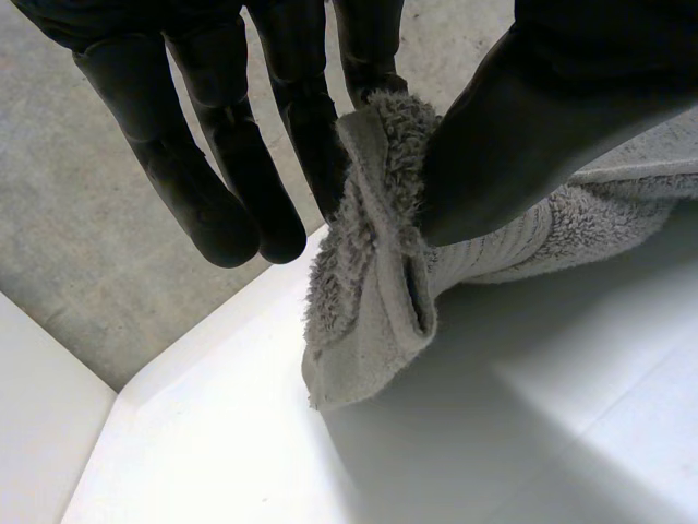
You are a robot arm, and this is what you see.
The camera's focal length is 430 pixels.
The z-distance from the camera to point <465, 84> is 69.0 centimetres.
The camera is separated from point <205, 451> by 32.3 centimetres.
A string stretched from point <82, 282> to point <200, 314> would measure 16.4 centimetres.
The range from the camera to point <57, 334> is 59.2 centimetres.
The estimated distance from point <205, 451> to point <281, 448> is 8.7 centimetres.
